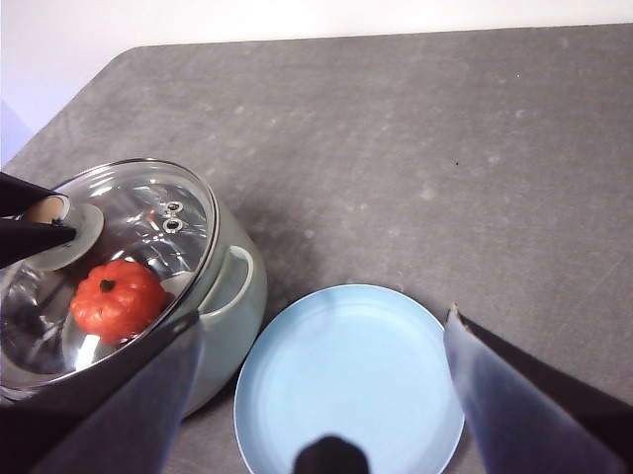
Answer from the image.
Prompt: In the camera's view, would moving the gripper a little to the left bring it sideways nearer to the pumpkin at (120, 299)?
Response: Yes

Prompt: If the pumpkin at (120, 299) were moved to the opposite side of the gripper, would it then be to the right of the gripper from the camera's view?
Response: Yes

